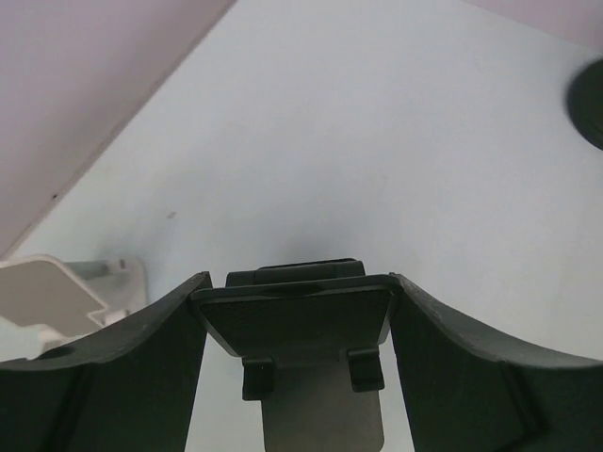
[request] Distance of the surface at (186, 339) from the lens in centimeters?
[reply] 11.3 cm
[request] Compute the depth of the surface at (486, 228) in camera coordinates. Measure in centimeters.
[reply] 32.1 cm
[request] Which is the more distant of the surface at (258, 338) and the surface at (190, 371)?
[reply] the surface at (258, 338)
[request] Checking: how far is the surface at (458, 111) from my camera right now in centimeters?
[reply] 36.1 cm
[request] Of the surface at (379, 302) and the surface at (125, 117), which sits deeper in the scene?
[reply] the surface at (125, 117)
[request] What distance is there between the surface at (258, 338) and the surface at (486, 228) in centimeters?
[reply] 25.5 cm
